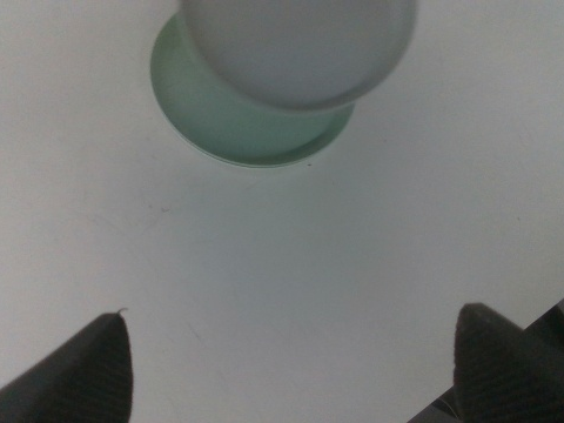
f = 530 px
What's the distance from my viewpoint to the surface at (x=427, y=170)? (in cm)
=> The camera is 47.8 centimetres from the surface at (x=427, y=170).
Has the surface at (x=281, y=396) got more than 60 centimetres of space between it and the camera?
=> nope
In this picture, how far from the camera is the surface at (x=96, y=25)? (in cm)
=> Maybe 48.2 centimetres.
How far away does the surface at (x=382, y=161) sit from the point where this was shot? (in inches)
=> That's 18.7 inches.
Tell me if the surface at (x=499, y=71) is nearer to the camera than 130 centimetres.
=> yep
